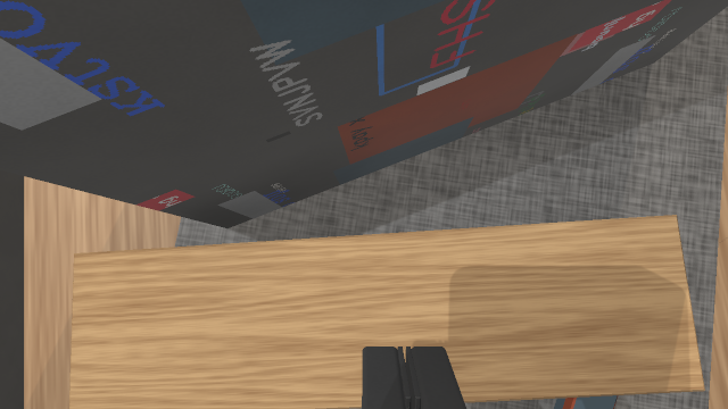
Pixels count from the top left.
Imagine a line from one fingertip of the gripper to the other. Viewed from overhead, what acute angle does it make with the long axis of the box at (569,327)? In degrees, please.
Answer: 4°
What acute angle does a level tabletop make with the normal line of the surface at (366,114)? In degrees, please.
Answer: 0°
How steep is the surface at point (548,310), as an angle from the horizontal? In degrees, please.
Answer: 0°
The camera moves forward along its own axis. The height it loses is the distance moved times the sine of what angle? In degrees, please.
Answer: 81°
